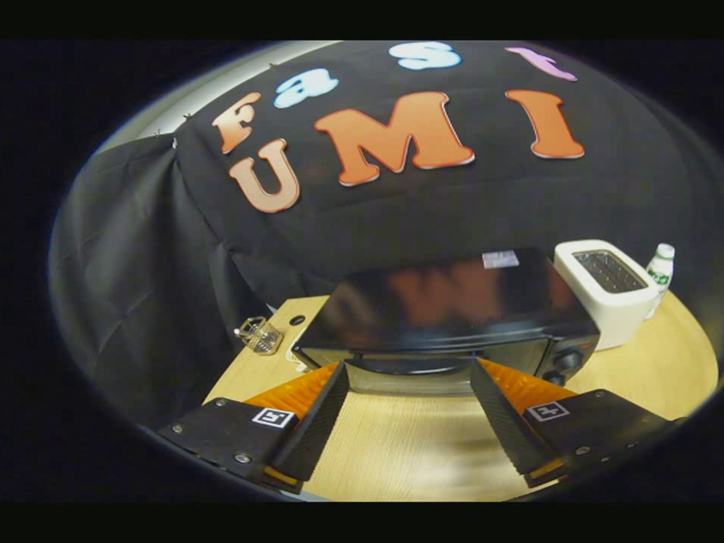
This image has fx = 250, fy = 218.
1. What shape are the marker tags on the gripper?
The marker tags are square.
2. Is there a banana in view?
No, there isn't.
3. What's the camera's distance to the wooden table @ <406, 452>? Use meters.
The camera is separated from the wooden table @ <406, 452> by 0.272 metres.
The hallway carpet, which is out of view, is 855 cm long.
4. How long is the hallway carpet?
855 cm
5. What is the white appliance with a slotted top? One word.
Toaster
